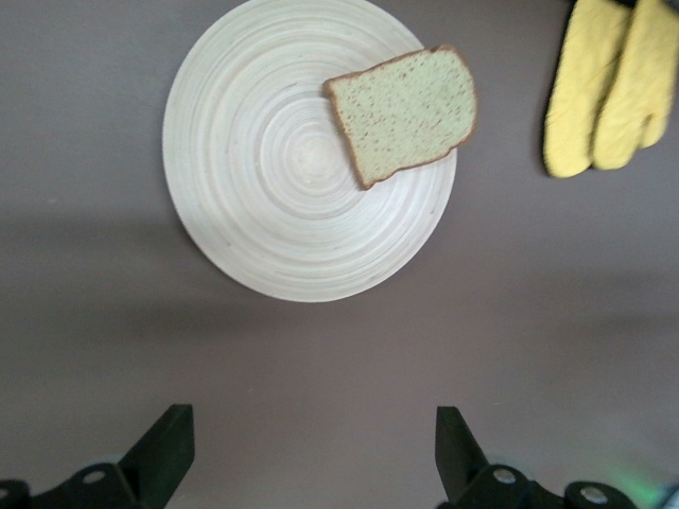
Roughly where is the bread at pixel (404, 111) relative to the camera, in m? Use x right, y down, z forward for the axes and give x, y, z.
(0.063, -0.150, 0.419)
